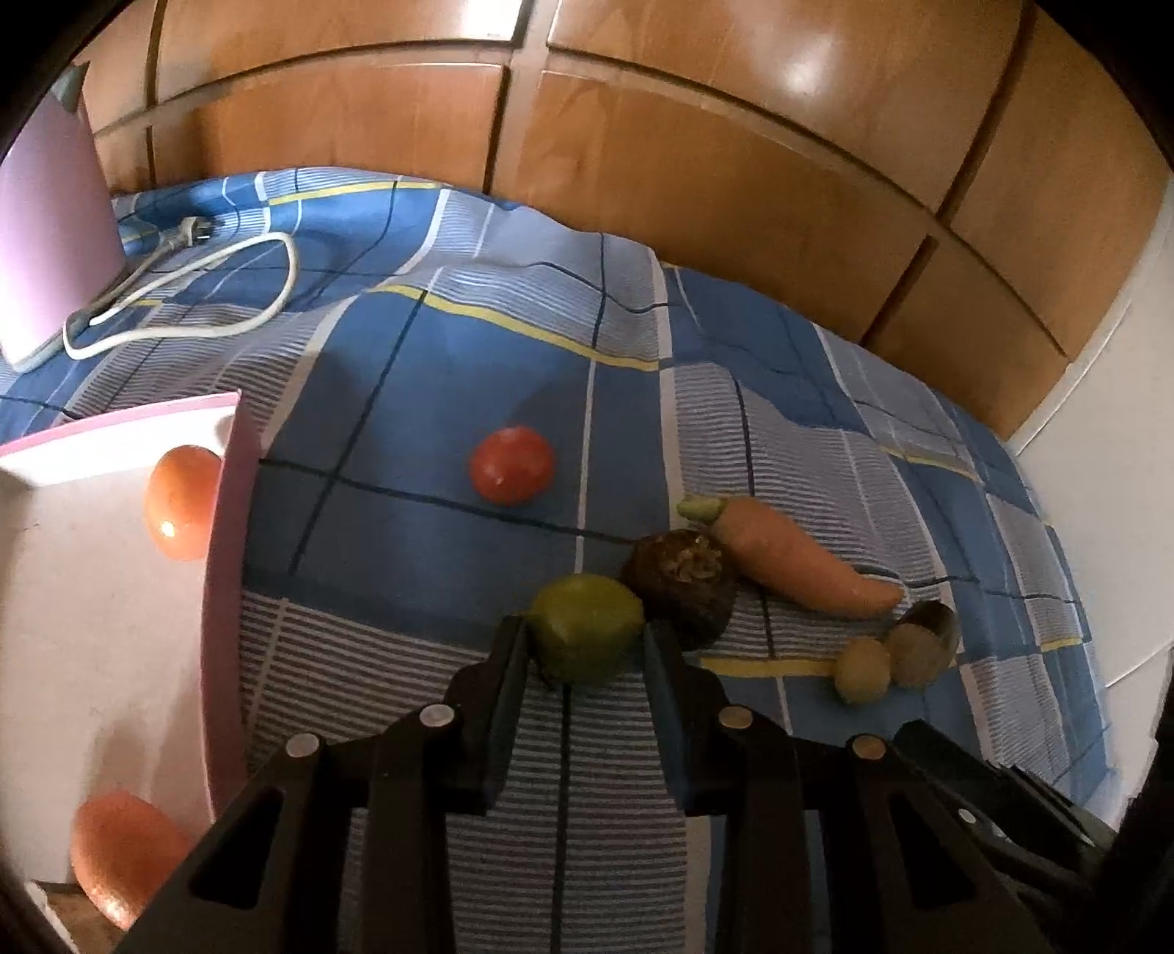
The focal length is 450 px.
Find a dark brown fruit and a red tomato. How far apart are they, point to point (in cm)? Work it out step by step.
Dark brown fruit: at (683, 580), depth ≈ 13.9 cm
Red tomato: at (512, 464), depth ≈ 15.3 cm
Offset across the image ≈ 6.7 cm
Depth offset = 15.3 − 13.9 = 1.4 cm
Straight-line distance = √(offset across the image² + depth offset²) = √(6.7² + 1.4²) = 6.8 cm
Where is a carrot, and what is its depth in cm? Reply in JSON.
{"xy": [789, 562], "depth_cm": 15.6}
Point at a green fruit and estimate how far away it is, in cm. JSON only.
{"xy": [585, 626], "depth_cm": 11.1}
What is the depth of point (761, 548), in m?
0.15
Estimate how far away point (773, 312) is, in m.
0.32
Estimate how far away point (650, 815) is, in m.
0.11
